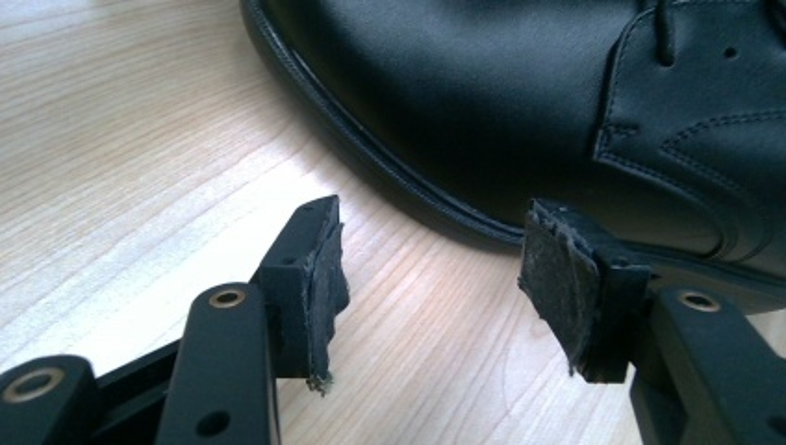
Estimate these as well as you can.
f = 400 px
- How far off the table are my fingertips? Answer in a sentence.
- The tool tip's height over the table is 44 mm.
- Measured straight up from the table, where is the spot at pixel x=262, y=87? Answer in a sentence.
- Relative to the table, the height of the spot at pixel x=262, y=87 is 0 mm.
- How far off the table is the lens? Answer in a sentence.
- The camera is 139 mm above the table.
